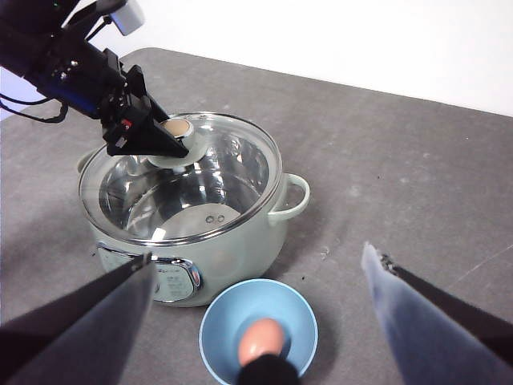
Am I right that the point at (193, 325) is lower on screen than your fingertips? yes
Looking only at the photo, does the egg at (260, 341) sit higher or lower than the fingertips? lower
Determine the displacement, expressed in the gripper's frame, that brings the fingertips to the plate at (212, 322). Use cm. left by 5.3 centimeters; down by 19.7 centimeters; forward by 19.5 centimeters
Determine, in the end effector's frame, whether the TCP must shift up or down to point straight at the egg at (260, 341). down
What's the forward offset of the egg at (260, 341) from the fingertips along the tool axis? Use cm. 18.0 centimeters
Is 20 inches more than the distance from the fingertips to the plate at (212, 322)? yes
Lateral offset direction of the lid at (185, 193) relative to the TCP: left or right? left
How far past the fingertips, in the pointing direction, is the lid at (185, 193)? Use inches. 14.6 inches
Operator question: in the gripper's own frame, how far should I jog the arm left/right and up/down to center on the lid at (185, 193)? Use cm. left by 11.1 centimeters; down by 12.0 centimeters
